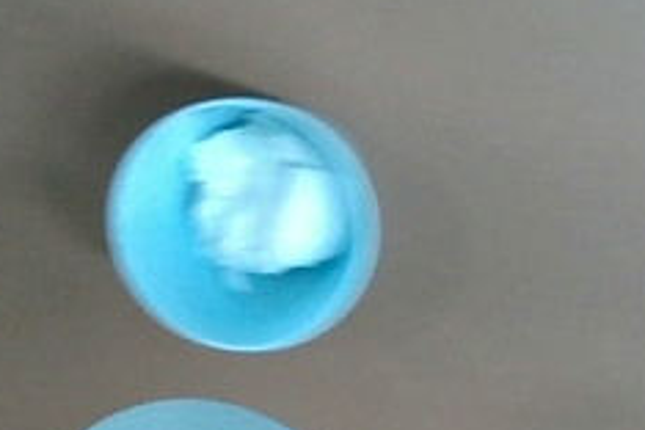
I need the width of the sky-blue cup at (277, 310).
93 millimeters

